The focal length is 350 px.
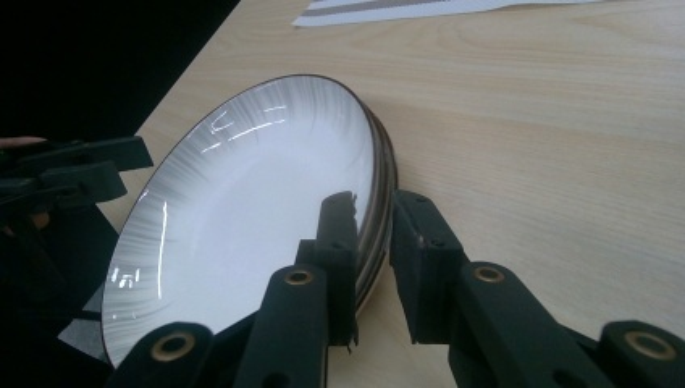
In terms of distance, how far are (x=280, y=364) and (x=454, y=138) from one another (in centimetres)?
16.9

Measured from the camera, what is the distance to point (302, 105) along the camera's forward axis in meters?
0.218

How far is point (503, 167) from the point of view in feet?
0.555

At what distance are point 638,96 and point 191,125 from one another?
1.204ft

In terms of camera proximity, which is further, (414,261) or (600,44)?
(600,44)

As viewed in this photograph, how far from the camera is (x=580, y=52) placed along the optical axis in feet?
0.581

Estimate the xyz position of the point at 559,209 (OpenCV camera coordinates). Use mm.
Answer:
(92, 7, 147)

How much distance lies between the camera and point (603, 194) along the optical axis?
14.1 cm

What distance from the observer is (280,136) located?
0.765ft

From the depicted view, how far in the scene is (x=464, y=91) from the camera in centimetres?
20.4

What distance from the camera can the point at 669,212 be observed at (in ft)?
0.418

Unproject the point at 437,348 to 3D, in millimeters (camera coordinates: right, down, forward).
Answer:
(39, 64, 144)

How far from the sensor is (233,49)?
41.7 centimetres

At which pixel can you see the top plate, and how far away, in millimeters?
[244,194], 234 millimeters

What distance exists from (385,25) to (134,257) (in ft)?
0.814

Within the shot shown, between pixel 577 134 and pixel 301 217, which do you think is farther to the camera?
pixel 301 217

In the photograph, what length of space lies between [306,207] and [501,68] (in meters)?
0.137

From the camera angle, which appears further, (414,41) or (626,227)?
(414,41)
